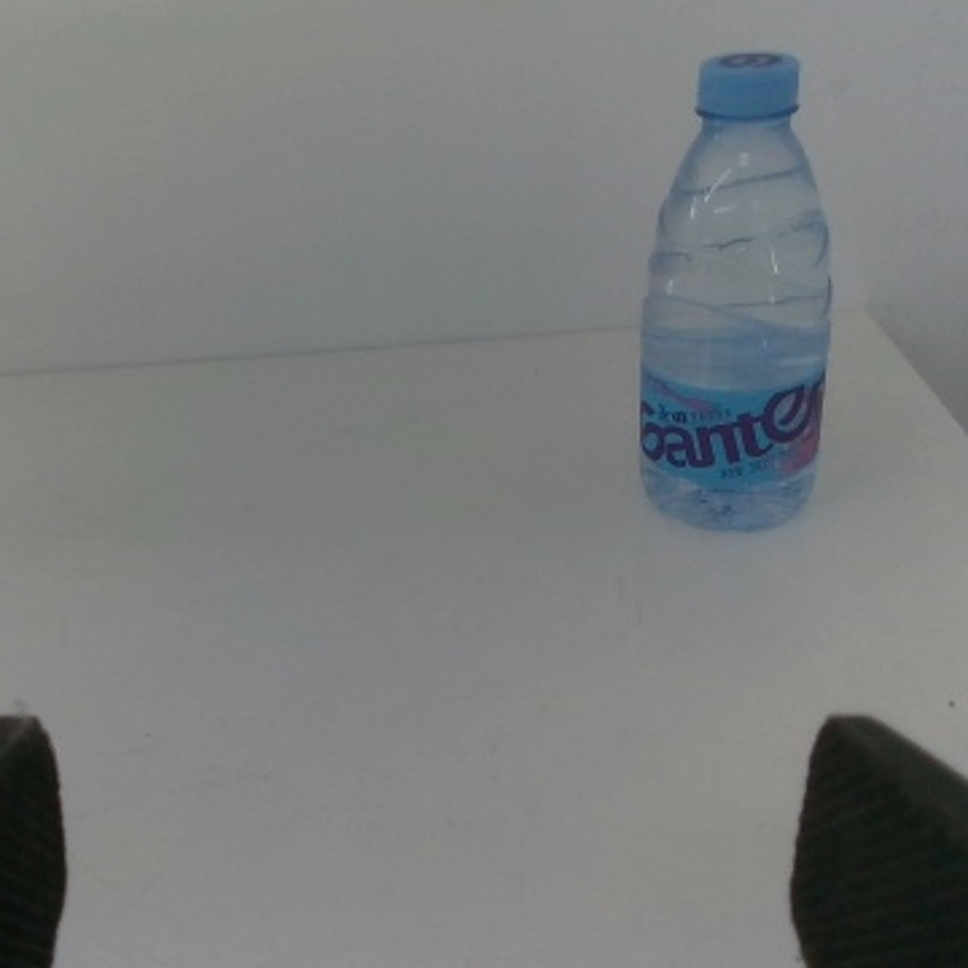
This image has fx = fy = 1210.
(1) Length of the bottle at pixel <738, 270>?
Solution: 164 millimeters
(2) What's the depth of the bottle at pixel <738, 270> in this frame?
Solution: 404 millimeters
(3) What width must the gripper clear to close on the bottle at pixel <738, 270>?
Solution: 59 millimeters
